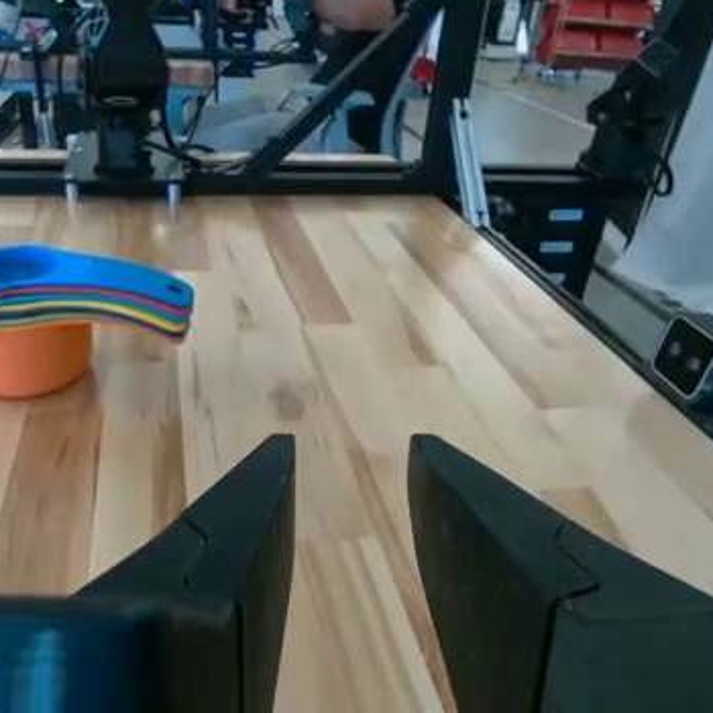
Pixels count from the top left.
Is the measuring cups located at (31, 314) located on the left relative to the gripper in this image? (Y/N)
Y

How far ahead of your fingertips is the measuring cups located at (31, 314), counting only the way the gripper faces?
246 mm

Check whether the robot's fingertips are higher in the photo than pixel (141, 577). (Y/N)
Y

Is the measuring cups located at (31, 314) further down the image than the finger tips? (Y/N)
N

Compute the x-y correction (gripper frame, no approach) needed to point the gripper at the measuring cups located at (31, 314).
157 mm to the left, 47 mm down

